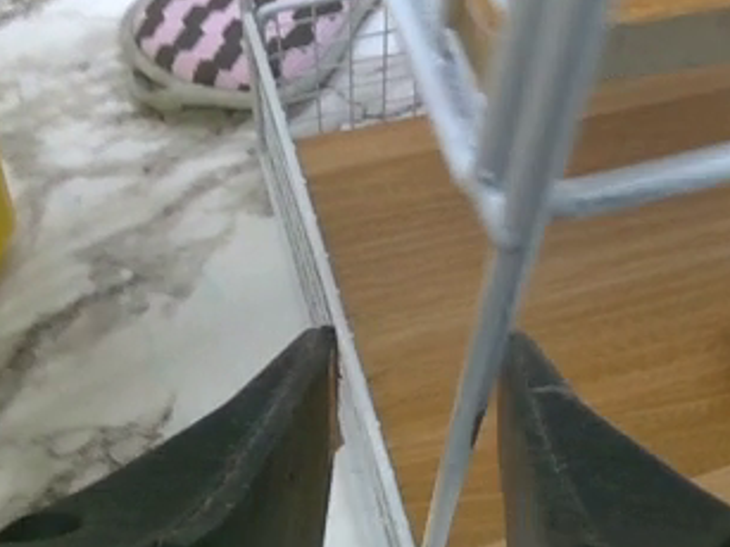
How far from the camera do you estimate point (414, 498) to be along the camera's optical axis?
30.1cm

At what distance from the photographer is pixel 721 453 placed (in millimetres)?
308

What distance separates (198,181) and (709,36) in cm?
30.7

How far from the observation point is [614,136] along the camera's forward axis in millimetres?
375

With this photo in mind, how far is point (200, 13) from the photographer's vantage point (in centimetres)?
40.0

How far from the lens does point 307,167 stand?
1.201ft

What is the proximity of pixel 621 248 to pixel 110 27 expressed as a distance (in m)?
0.242

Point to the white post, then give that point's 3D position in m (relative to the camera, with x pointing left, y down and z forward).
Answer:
[505,277], at (-0.014, 0.000, 0.090)

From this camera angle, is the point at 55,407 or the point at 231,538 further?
the point at 55,407

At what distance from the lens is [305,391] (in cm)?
11.8

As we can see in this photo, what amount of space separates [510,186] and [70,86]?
35.5cm

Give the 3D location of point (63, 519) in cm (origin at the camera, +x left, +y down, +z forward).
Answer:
(2.5, 2.0, 8.1)

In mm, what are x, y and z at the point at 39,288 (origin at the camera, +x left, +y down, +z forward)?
(118, 5, 352)

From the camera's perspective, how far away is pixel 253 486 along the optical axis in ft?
0.293

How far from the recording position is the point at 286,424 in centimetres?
10.6

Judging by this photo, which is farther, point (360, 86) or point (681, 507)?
point (360, 86)

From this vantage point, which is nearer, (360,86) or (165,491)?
(165,491)

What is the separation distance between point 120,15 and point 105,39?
0.015 meters
